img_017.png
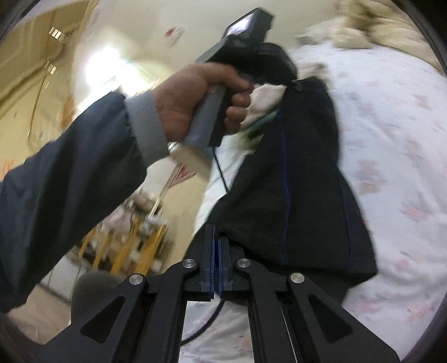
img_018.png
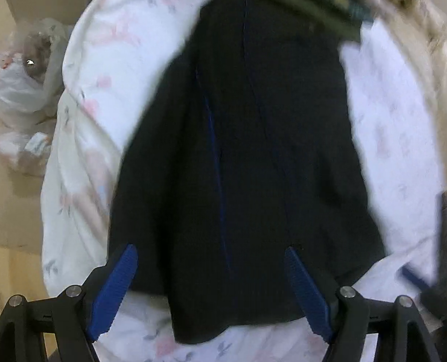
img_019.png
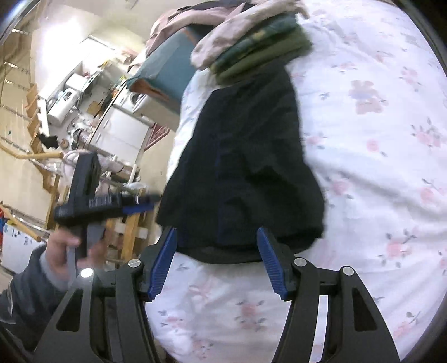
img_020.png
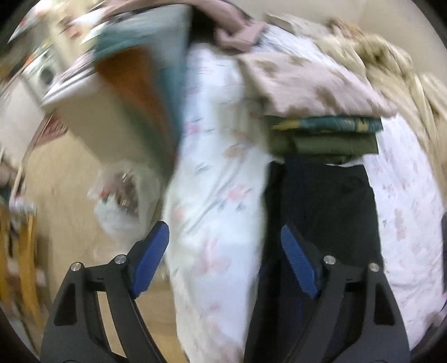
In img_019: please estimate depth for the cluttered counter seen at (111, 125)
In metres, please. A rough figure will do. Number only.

2.0

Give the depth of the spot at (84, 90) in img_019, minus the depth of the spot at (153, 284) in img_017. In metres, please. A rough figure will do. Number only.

1.7

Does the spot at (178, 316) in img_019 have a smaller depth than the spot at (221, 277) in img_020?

No

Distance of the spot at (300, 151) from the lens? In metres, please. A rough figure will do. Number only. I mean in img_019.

0.2

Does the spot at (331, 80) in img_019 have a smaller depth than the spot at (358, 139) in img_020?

Yes

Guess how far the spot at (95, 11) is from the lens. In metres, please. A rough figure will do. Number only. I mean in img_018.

0.2

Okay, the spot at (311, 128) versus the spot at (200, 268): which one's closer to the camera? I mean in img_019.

spot at (311, 128)

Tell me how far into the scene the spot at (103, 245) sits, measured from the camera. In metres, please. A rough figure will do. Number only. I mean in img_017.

1.4

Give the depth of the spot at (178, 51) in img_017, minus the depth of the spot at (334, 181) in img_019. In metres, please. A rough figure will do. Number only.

1.1

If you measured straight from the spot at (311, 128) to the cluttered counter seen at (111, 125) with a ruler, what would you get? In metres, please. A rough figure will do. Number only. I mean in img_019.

2.6

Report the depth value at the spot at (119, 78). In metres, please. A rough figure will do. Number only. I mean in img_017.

2.3

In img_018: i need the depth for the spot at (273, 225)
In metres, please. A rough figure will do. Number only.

0.2

